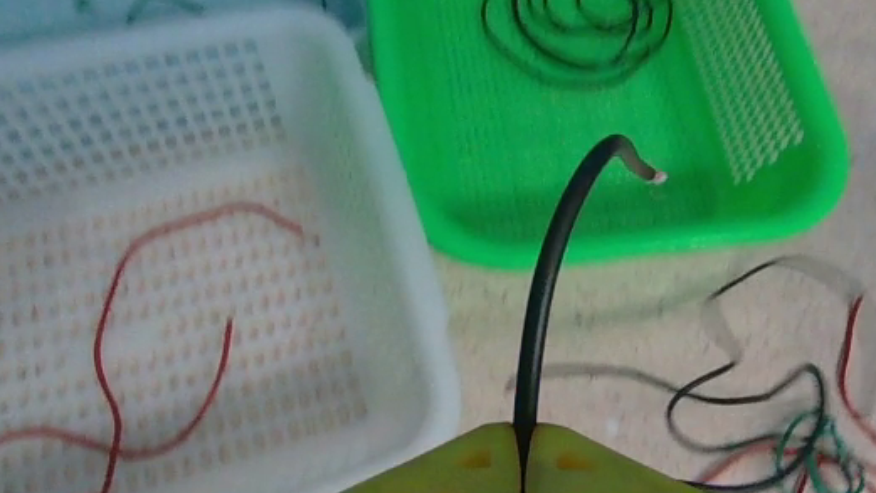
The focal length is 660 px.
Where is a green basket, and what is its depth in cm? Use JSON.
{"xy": [767, 184], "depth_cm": 41.8}
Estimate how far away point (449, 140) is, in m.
0.453
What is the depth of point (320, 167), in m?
0.416
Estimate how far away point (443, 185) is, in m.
0.433
